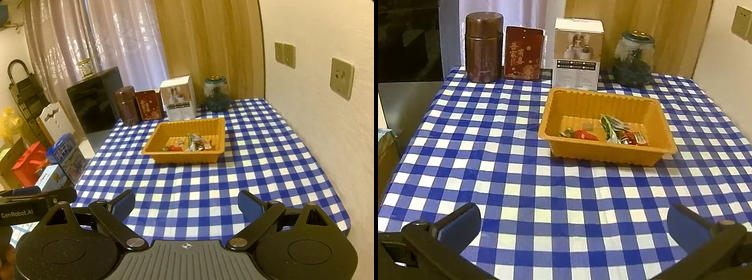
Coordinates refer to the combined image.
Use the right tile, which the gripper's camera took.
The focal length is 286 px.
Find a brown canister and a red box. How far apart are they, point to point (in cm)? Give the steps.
Brown canister: at (483, 47), depth: about 74.3 cm
Red box: at (523, 53), depth: about 78.9 cm
Offset across the image: about 10.9 cm
Depth offset = 78.9 - 74.3 = 4.6 cm
Total distance = sqrt(offset across the image^2 + depth offset^2) = sqrt(10.9^2 + 4.6^2) = 11.8 cm
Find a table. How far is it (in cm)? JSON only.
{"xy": [544, 200], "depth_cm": 48.7}
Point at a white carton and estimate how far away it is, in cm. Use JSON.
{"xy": [578, 53], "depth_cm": 76.8}
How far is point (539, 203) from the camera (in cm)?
48.1
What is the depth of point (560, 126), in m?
0.67
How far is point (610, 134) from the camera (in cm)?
62.7
